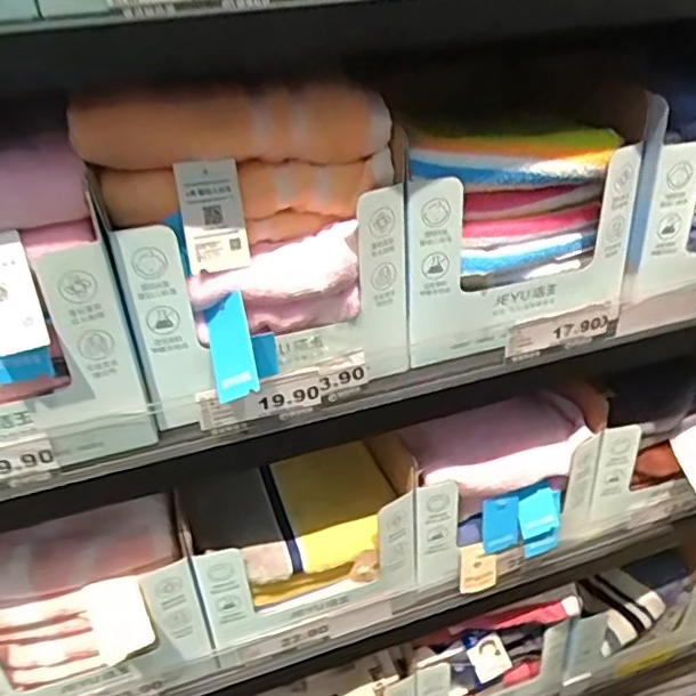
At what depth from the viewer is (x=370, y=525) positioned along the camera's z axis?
1.968 feet

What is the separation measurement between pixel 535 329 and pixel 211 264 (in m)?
0.27

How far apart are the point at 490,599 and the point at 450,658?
110 mm

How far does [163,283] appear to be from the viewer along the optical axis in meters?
0.42

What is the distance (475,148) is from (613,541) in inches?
18.56

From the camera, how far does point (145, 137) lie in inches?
15.38

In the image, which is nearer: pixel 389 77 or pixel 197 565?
pixel 389 77

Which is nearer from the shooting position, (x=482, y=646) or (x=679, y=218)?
(x=679, y=218)

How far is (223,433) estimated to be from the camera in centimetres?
47.9

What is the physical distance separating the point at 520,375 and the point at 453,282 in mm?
104

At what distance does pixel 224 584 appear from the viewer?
557mm

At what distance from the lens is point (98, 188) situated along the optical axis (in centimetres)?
39.9

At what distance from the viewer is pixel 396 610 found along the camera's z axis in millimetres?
652

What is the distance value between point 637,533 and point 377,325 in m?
0.43

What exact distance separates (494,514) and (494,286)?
0.24 m

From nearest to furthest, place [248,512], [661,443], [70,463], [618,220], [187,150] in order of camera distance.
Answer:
[187,150], [70,463], [618,220], [248,512], [661,443]

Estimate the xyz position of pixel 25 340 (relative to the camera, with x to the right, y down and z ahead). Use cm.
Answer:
(-19.0, -0.4, 38.5)

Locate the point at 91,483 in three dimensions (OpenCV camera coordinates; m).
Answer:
(-0.176, 0.093, 0.450)

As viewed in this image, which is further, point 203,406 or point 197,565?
point 197,565

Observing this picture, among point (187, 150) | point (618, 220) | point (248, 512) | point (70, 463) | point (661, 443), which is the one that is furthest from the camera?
point (661, 443)

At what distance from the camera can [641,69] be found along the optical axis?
0.57m

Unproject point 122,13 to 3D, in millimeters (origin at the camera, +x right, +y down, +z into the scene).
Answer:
(-117, -174, 340)

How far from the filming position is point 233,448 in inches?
18.53
